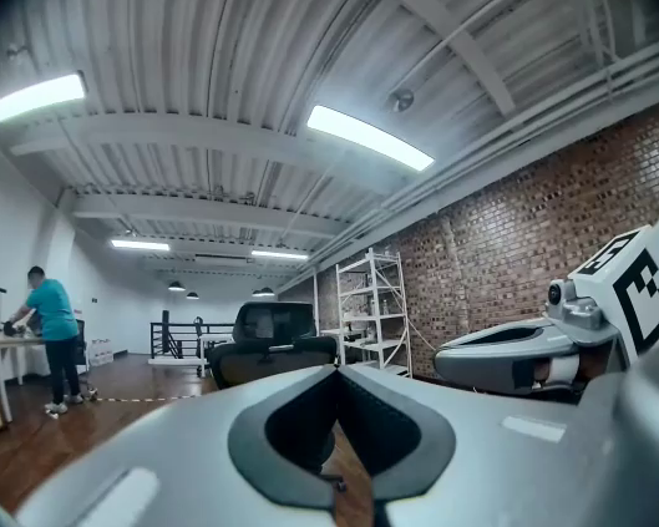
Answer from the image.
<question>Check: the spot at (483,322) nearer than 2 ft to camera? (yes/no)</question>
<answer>no</answer>
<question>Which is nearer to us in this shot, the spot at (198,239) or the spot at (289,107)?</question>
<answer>spot at (289,107)</answer>
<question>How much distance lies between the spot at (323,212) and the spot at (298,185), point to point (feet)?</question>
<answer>3.1</answer>
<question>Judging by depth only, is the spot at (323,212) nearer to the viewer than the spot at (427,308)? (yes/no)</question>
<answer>no</answer>
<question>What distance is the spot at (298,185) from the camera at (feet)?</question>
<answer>9.2</answer>
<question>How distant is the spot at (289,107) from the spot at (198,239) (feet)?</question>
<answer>13.6</answer>
